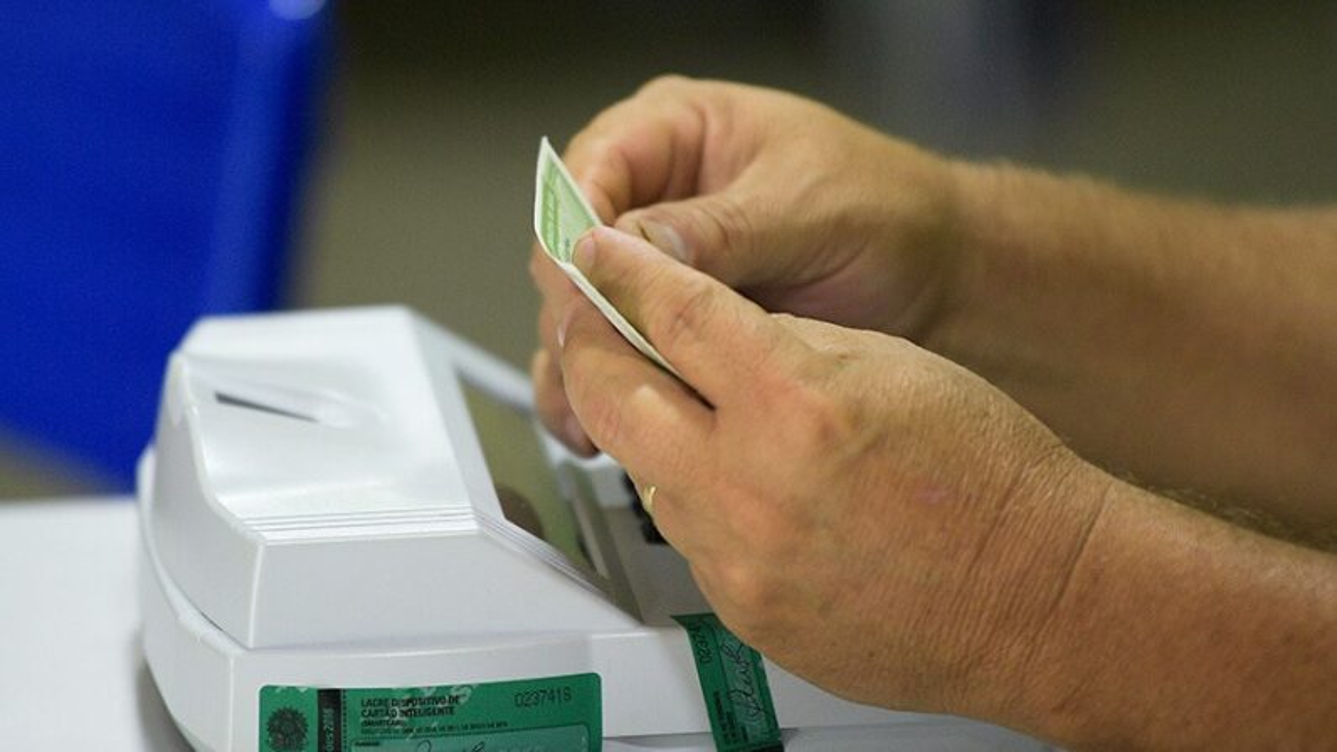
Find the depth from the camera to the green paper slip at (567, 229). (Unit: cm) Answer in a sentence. The range from the camera to the green paper slip at (567, 229) is 67.8 cm.
